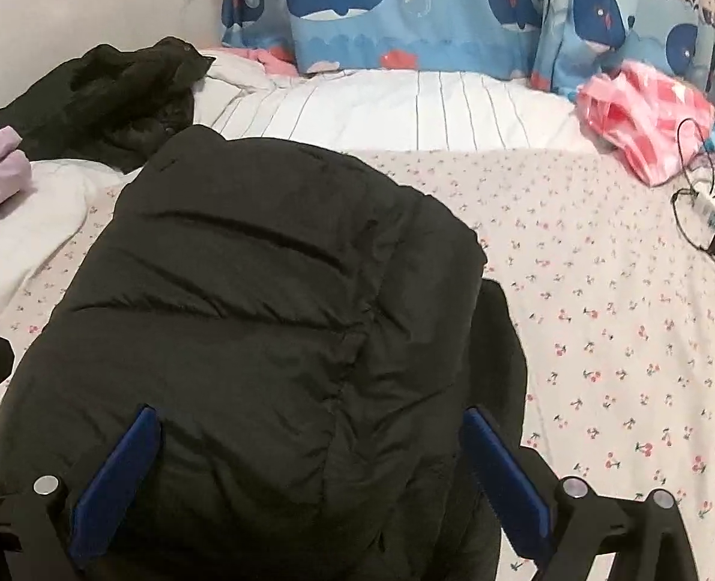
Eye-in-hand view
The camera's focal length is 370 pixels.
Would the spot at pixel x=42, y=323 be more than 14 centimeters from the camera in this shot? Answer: yes
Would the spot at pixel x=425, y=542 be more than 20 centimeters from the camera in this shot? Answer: no
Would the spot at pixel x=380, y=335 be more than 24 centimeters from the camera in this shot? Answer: no
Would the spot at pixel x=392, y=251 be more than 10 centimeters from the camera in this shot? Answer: yes
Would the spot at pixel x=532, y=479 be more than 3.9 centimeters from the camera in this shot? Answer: yes
